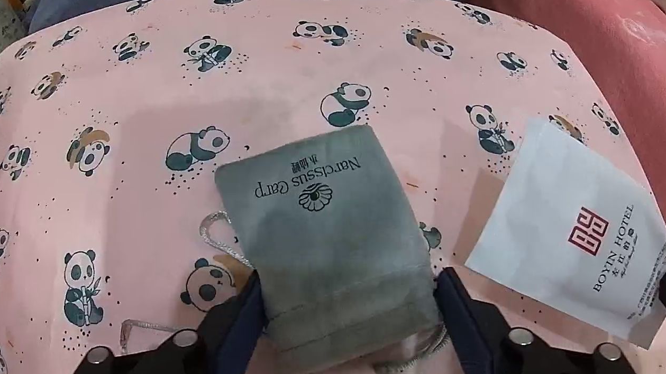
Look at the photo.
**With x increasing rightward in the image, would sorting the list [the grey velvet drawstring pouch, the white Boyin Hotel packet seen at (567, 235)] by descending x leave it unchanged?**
no

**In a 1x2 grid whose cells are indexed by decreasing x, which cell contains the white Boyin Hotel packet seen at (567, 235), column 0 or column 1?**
column 0

